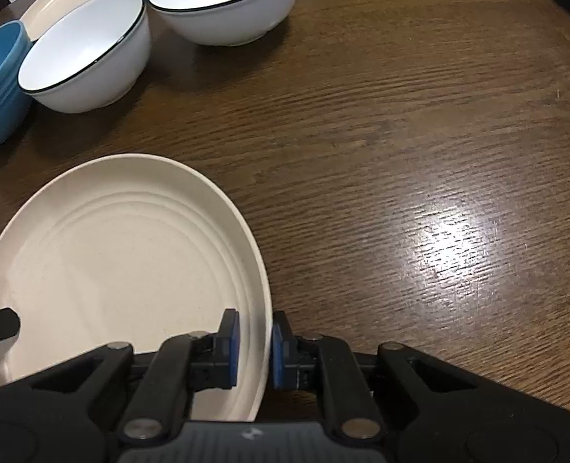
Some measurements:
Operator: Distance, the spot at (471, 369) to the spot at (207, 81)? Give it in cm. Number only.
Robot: 25.3
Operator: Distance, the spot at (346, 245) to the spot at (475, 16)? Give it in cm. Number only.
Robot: 24.2
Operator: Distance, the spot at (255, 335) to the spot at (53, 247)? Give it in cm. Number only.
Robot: 13.7
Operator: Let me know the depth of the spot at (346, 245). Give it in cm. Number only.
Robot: 19.1
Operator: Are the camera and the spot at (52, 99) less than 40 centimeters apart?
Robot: yes
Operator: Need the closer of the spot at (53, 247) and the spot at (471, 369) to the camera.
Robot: spot at (471, 369)
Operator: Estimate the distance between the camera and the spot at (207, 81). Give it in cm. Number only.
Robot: 25.6
